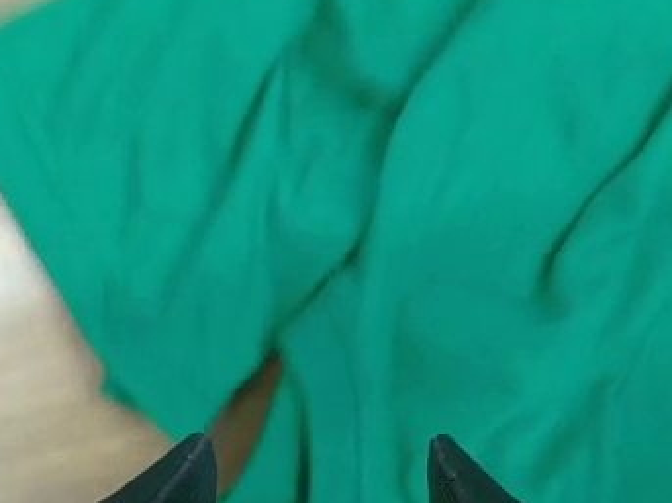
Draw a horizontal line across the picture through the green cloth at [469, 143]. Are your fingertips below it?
Yes.
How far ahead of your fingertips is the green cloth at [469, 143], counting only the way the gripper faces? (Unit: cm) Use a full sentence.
Moving straight along its axis, the tool tip reaches the level of the green cloth at [469, 143] after 15.6cm.
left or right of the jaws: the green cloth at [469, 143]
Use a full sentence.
To center on the green cloth at [469, 143], the arm must translate right.
